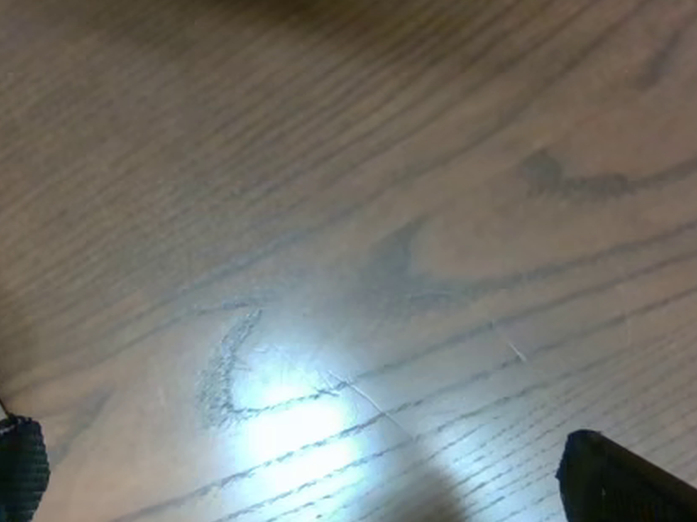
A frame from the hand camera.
Which sits in front relative to the camera, the spot at pixel column 655, row 39 or the spot at pixel column 27, row 507?
=> That's the spot at pixel column 27, row 507.
How far does the camera sit from the spot at pixel column 687, row 115?
=> Approximately 22.7 cm.
At what distance from the camera does the spot at pixel column 90, row 230 appear?
=> Looks like 22.4 cm.
How far apart are the spot at pixel column 27, row 507 and the spot at pixel column 655, row 39 in real space, point to point?
=> I get 25.1 cm.
Need depth of the spot at pixel column 466, row 24 from the camera.
=> Depth: 21.5 cm.
please estimate depth for the spot at pixel column 464, row 232
=> The depth is 23.3 cm.
Distance from the spot at pixel column 466, row 24 to the spot at pixel column 90, row 230?
=> Just about 17.3 cm.
